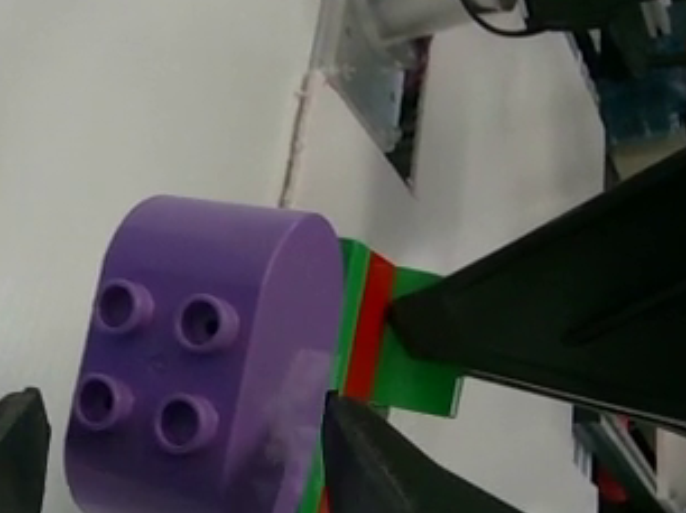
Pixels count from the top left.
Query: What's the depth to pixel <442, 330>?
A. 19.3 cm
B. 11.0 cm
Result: A. 19.3 cm
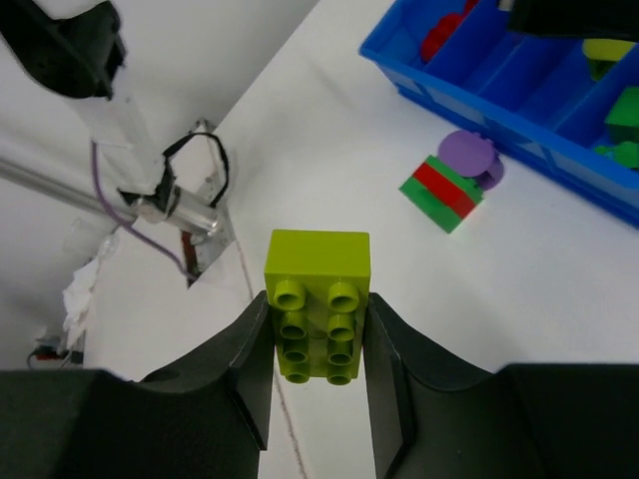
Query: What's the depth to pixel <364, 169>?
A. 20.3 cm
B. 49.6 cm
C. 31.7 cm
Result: B. 49.6 cm
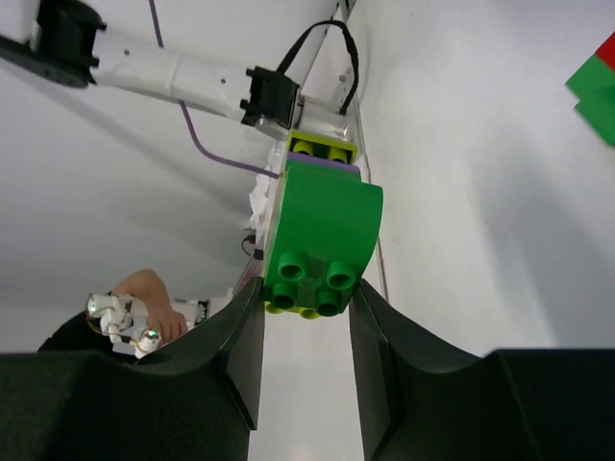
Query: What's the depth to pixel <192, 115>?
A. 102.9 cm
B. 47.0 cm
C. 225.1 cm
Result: A. 102.9 cm
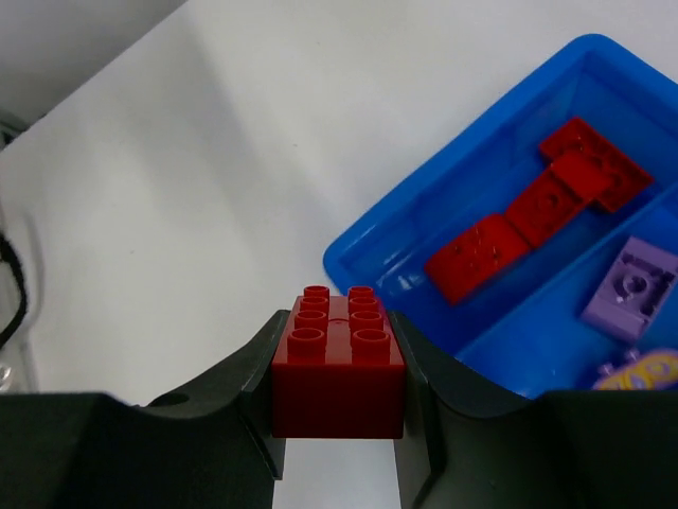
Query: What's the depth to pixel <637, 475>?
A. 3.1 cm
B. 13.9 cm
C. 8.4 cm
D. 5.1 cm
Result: A. 3.1 cm
